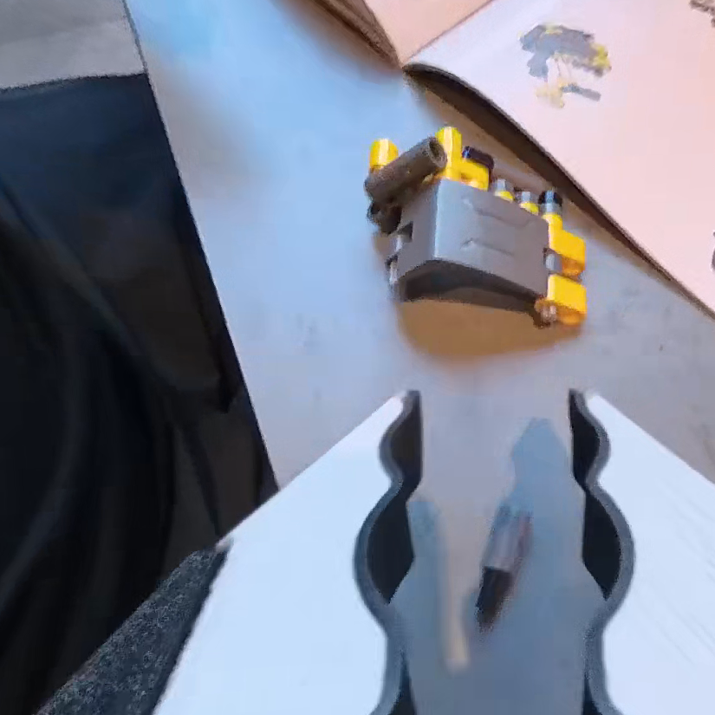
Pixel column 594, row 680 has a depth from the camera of 6.7 cm.
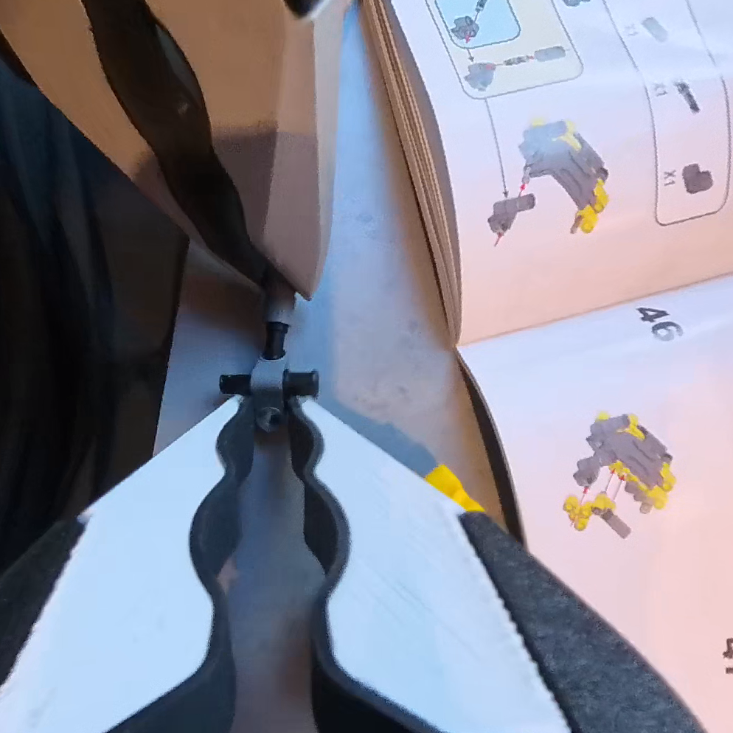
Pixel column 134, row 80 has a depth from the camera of 11.6 cm.
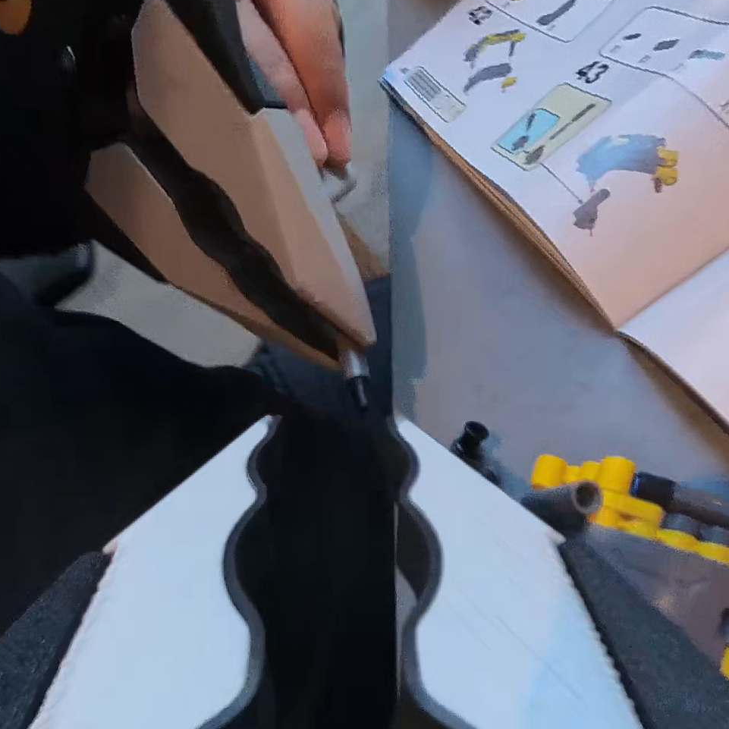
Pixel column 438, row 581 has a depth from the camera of 8.6 cm.
